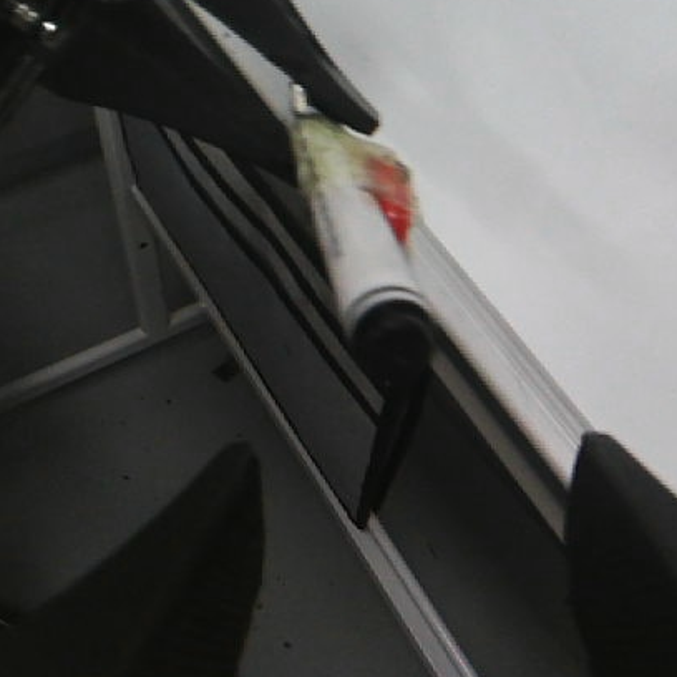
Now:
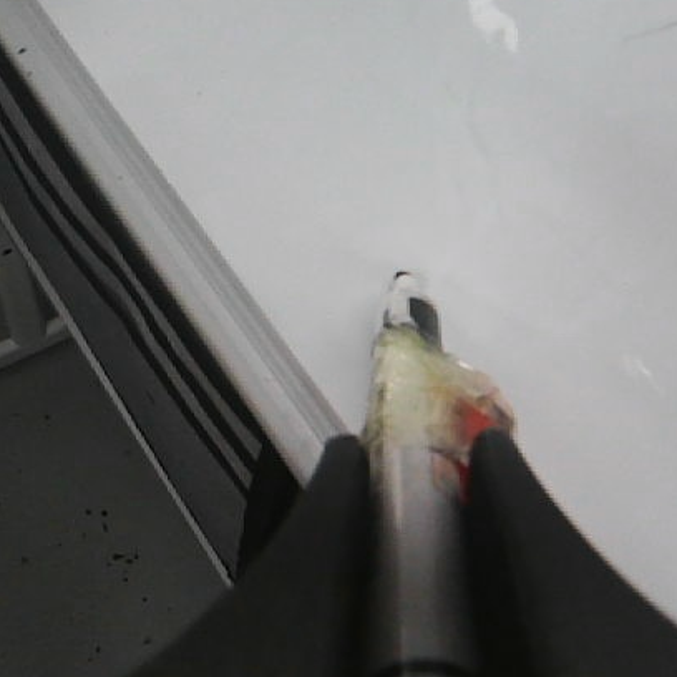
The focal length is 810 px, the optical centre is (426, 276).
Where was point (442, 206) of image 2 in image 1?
[563, 125]
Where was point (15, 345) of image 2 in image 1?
[143, 334]
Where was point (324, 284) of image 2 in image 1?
[471, 192]
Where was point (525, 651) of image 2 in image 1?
on the gripper
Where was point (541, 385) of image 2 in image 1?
[642, 252]
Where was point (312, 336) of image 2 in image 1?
[462, 231]
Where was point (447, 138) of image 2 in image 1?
[567, 74]
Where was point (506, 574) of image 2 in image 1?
on the gripper
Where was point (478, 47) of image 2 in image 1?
[591, 4]
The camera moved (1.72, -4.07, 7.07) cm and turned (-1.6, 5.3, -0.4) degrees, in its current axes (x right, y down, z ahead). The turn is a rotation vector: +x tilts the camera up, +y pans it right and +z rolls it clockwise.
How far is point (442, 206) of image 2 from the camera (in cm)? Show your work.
In image 1: (563, 125)
Lens distortion: small
With the camera's turn undone = (563, 125) rotated by (1.6, -5.3, 0.4) degrees = (489, 104)
Parallax in y = 104 - 206 = -102 px
Pixels from centre = 104 - 276 = -172 px
Depth = (focal length × move down - pixels from centre × move ahead) / parallax = (810 × (-4.07) - (-172) × 7.07) / (-102) = (-3296.7 - (-1216.04)) / (-102) = -2080.66 / (-102) = 20.4 cm
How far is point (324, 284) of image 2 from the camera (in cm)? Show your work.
In image 1: (471, 192)
Lens distortion: small
With the camera's turn undone = (471, 192) rotated by (1.6, -5.3, 0.4) degrees = (397, 169)
Parallax in y = 169 - 284 = -115 px
Pixels from centre = 169 - 276 = -107 px
Depth = (focal length × move down - pixels from centre × move ahead) / parallax = (810 × (-4.07) - (-107) × 7.07) / (-115) = (-3296.7 - (-756.49)) / (-115) = -2540.21 / (-115) = 22.1 cm
